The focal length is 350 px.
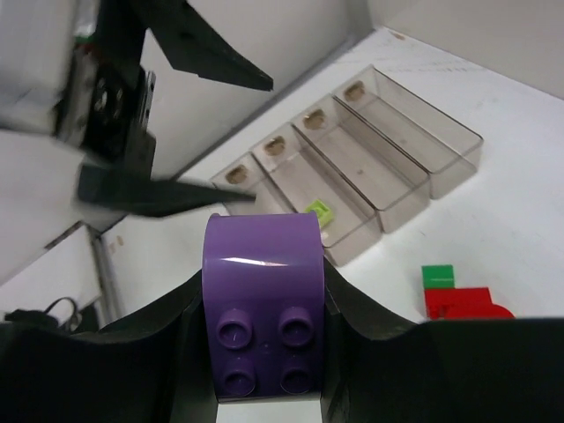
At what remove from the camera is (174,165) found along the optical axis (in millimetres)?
769

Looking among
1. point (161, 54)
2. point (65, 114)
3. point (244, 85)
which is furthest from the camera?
point (161, 54)

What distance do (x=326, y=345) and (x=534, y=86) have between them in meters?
0.57

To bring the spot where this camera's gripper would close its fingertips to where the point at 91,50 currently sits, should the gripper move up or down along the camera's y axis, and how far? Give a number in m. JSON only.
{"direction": "up", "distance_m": 0.099}

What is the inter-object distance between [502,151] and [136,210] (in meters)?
0.47

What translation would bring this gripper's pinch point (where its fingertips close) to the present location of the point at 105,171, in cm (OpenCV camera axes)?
(-8.3, -4.0, 2.2)

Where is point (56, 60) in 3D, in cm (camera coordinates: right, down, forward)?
(-9.9, -6.7, 15.0)

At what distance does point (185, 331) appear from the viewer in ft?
0.25

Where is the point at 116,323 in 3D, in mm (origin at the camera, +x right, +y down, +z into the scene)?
(-37, 25, 77)

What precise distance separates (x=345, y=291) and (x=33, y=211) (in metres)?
0.76

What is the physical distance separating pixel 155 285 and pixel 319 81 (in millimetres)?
482

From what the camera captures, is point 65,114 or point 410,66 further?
point 410,66

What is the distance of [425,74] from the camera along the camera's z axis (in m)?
0.59

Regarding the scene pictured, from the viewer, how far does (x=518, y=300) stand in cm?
36.8

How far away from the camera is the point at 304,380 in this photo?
10.0 cm

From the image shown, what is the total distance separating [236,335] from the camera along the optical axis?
0.09m

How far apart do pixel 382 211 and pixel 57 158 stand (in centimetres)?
57.7

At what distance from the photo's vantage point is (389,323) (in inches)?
2.87

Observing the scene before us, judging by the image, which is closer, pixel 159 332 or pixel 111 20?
pixel 159 332

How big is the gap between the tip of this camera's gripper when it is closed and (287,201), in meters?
0.41

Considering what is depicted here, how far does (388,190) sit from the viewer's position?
0.50 m

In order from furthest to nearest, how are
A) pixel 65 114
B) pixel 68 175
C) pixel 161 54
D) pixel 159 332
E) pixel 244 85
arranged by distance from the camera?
pixel 68 175 > pixel 161 54 > pixel 244 85 > pixel 65 114 > pixel 159 332

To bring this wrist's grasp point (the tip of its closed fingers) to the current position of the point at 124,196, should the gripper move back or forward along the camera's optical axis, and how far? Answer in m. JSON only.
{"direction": "forward", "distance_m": 0.033}

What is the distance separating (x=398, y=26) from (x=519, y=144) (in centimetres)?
34.8

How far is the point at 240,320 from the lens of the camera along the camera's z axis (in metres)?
0.09

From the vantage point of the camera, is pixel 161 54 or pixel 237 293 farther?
pixel 161 54

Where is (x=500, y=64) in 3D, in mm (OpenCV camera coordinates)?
(327, -225, 518)
